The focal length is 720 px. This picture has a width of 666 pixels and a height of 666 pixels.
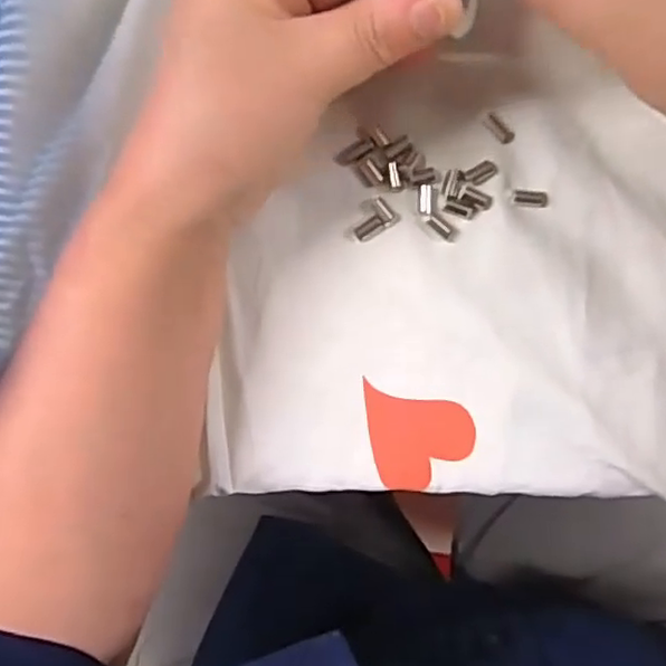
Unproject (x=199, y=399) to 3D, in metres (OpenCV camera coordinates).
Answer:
(-0.051, 0.025, 0.272)

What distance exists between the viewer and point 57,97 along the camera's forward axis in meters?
0.26

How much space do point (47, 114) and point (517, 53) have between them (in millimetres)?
178

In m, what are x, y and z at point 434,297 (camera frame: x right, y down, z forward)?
(0.040, -0.014, 0.287)

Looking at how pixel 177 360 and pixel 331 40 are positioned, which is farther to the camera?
pixel 177 360

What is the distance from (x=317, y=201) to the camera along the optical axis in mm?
285

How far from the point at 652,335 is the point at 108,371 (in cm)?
20.4

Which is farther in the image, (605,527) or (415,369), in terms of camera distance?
(605,527)

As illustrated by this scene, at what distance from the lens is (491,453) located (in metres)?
0.29

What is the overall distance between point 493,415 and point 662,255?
0.09 m

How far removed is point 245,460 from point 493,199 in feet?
0.47

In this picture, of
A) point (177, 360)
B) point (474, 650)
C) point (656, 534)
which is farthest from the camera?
point (656, 534)

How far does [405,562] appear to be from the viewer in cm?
52.3

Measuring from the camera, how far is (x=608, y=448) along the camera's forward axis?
28.4cm

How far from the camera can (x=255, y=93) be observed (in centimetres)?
21.5

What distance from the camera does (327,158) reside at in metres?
0.28

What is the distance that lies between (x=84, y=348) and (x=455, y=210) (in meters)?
0.15

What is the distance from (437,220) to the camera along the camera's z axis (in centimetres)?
28.1

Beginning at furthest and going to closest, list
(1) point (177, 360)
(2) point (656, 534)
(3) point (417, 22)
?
(2) point (656, 534) > (1) point (177, 360) > (3) point (417, 22)

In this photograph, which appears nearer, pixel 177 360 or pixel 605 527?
pixel 177 360

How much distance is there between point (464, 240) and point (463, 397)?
2.42 inches

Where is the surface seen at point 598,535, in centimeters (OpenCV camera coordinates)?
(15.6, 11.9, 43.2)

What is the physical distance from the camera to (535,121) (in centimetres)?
27.9
